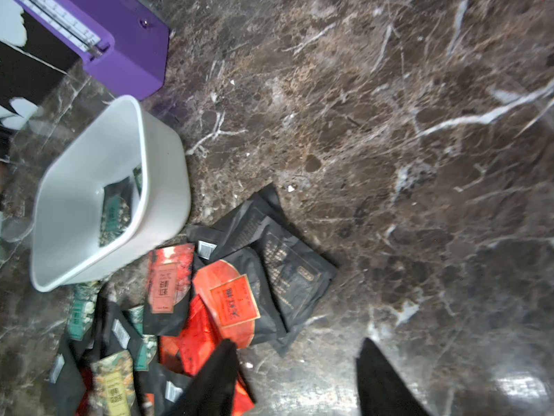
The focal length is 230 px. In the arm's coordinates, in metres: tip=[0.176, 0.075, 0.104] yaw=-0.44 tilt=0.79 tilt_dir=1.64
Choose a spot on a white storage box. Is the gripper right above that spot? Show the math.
White storage box: at (127, 139)
Where the gripper would land: (350, 308)
Offset right in the image ~ -0.268 m
Offset up in the image ~ 0.175 m
Image right, in the arm's axes = (cos(yaw), sin(yaw)) = (cos(-0.44), sin(-0.44)) = (0.905, -0.426)
Image up, in the arm's axes = (-sin(yaw), cos(yaw)) = (0.426, 0.905)
Move = offset right * image right + offset up * image up = -0.268 * (0.905, -0.426) + 0.175 * (0.426, 0.905) = (-0.168, 0.273) m
New position = tip + move = (0.176, 0.075) + (-0.168, 0.273) = (0.008, 0.348) m
Distance to move = sqrt((-0.168)**2 + 0.273**2) = 0.321 m
Lined up (within 0.02 m)? 0.321 >= 0.02, so no
